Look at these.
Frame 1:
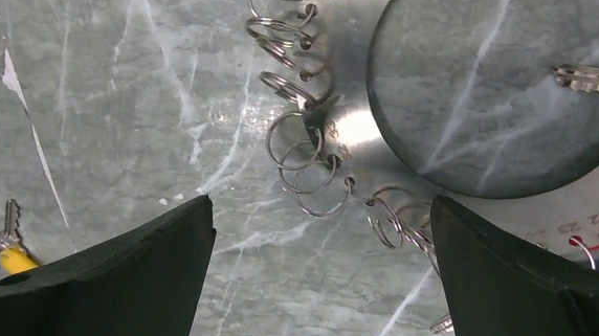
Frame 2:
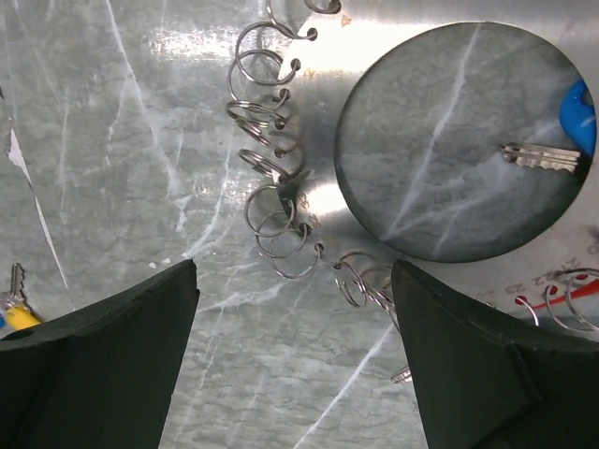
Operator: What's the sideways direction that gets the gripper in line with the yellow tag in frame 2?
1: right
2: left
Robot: 2
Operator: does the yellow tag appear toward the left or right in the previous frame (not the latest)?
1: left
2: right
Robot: 1
